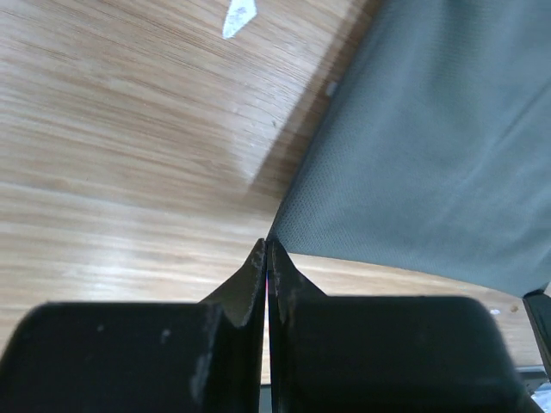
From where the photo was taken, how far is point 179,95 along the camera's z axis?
12.2cm

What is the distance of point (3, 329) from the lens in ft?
0.51

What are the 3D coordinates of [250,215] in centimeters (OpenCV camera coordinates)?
(-1.2, 0.3, 16.2)

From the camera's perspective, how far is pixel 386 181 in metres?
0.17

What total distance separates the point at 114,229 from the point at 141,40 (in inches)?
3.03

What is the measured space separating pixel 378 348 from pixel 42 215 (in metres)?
0.14

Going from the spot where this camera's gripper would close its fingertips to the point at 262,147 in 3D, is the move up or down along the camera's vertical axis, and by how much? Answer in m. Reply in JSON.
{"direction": "up", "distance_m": 0.044}

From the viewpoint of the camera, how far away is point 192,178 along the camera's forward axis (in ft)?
0.47

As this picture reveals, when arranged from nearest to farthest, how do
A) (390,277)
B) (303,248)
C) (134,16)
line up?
(134,16)
(303,248)
(390,277)

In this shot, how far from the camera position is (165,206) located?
0.14 meters

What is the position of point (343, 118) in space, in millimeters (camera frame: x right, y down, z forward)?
(28, -38, 142)

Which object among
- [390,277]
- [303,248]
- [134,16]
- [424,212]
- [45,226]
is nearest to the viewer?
[134,16]

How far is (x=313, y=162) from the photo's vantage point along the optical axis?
147 mm

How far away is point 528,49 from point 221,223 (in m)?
0.16

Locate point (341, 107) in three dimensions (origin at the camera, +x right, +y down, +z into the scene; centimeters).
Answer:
(2.7, -4.2, 14.1)

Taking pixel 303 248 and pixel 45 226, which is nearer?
pixel 45 226

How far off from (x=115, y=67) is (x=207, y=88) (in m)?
0.03

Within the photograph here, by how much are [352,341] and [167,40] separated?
0.372ft

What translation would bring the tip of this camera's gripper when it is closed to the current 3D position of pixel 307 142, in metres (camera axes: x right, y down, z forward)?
(0.017, -0.047, 0.001)

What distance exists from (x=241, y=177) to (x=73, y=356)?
0.12 m

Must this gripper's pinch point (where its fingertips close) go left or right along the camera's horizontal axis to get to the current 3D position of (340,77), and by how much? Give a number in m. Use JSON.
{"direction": "right", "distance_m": 0.030}

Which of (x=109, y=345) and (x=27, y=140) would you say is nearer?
(x=109, y=345)

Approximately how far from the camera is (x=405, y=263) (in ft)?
0.66

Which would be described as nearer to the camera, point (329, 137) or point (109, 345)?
point (109, 345)

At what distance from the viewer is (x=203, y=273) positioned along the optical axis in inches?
6.82

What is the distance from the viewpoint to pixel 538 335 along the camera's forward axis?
0.25 metres

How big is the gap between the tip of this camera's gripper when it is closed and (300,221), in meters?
0.02
